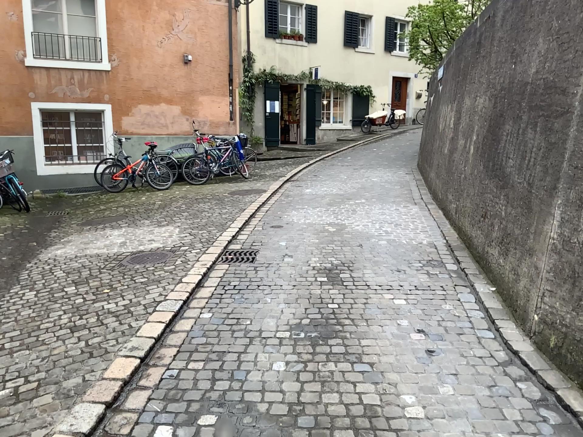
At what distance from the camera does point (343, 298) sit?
3803 mm

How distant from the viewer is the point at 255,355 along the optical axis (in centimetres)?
297

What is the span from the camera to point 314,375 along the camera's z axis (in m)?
2.72

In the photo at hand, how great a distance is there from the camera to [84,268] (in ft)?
15.9

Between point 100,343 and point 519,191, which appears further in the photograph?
point 519,191

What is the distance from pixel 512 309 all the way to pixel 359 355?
1.26 meters

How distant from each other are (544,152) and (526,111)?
628 mm

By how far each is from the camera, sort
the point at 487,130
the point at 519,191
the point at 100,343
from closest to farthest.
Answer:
1. the point at 100,343
2. the point at 519,191
3. the point at 487,130

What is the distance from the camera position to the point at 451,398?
250 cm

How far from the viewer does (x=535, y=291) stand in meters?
3.09

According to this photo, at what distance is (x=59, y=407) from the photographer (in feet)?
7.90

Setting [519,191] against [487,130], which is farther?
[487,130]

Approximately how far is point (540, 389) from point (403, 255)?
2.36 m

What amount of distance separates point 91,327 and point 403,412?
2.16 m

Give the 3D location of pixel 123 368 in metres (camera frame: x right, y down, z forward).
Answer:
(-0.93, 0.85, 2.76)

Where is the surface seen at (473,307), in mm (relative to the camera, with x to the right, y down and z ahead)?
(1376, 652, 3564)

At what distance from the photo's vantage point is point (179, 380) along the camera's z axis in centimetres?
271

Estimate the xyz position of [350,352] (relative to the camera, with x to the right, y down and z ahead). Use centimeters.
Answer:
(39, 82, 296)

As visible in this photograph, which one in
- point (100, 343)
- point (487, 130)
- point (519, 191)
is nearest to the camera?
point (100, 343)

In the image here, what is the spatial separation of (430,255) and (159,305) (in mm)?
2685

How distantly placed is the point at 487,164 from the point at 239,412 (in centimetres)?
342

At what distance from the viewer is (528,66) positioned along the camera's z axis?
3.75 m
